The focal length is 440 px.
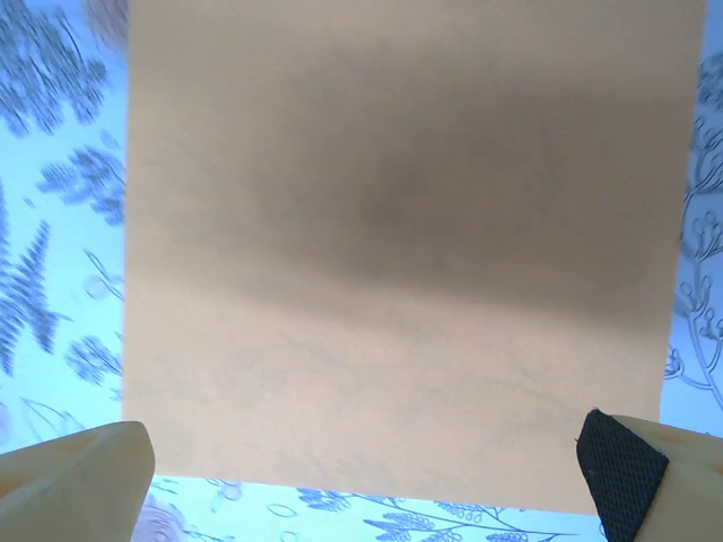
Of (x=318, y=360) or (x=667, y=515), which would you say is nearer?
(x=667, y=515)

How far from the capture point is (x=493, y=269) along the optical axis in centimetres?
15.4

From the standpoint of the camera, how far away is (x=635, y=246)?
0.15 meters

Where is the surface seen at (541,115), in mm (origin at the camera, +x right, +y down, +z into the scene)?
(60, -53, 149)

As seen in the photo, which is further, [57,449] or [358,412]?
[358,412]

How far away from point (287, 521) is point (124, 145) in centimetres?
15.3

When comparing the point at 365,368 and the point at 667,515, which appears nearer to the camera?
the point at 667,515

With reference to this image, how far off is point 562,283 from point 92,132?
178mm

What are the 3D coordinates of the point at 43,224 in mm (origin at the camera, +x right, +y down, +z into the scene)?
(-121, -18, 165)

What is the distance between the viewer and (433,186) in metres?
0.15

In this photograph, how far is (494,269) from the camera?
0.504ft

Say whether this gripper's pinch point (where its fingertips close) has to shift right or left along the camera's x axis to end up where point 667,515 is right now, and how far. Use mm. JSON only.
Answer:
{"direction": "right", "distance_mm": 47}

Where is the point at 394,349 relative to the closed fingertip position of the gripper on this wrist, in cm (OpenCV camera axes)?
(1.0, -0.7, 6.5)

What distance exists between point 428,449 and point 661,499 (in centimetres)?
9.7

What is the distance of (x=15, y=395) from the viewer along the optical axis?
0.560ft

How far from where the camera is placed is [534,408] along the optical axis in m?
0.16

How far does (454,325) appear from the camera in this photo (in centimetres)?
15.6

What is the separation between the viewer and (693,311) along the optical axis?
150mm

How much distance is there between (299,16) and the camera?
0.15m

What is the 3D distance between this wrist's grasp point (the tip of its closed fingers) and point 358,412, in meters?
0.07

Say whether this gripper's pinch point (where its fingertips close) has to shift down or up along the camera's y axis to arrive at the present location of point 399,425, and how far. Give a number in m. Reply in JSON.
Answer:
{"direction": "down", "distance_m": 0.021}

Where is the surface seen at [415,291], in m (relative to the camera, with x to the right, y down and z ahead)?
(0.018, 0.008, 0.156)

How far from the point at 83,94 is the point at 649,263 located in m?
0.21

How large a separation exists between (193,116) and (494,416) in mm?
152

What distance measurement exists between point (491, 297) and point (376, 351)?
0.148 ft
